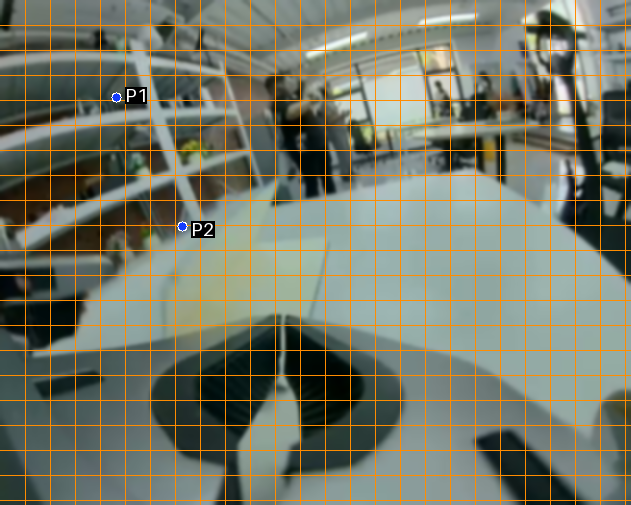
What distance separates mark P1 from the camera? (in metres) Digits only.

0.86

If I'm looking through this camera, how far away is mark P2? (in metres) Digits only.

1.30

